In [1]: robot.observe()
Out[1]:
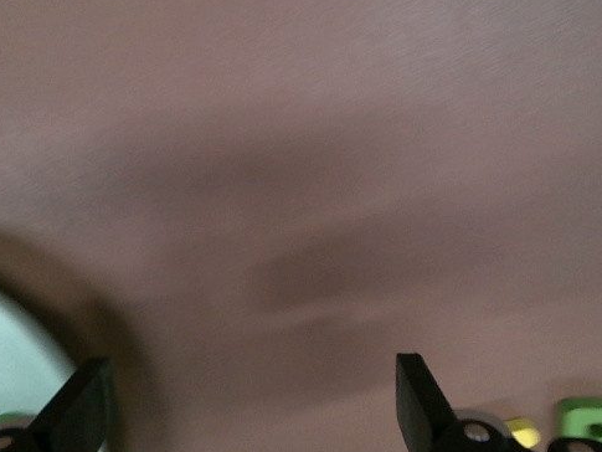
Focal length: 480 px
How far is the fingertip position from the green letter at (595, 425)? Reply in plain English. Roughly 0.149 m.
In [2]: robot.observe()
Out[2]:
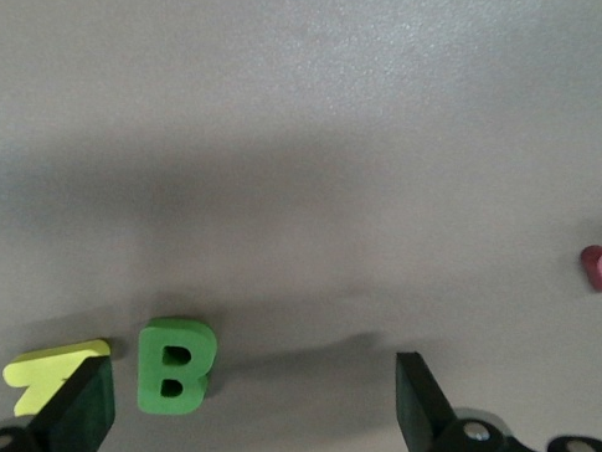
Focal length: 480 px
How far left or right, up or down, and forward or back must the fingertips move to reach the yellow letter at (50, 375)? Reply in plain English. Looks like 0.069 m to the left, 0.003 m down and 0.003 m back.
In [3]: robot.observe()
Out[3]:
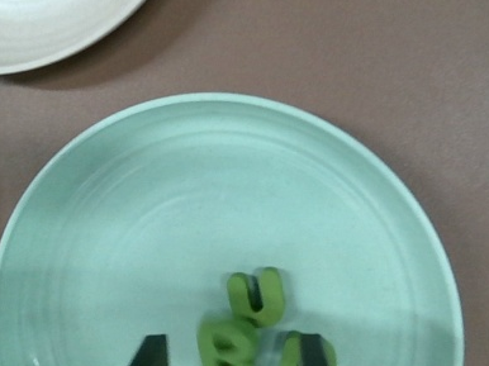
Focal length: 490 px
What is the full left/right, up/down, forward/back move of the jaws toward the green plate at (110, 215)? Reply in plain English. 0.059 m to the left, 0.036 m up and 0.064 m forward in the hand's frame.
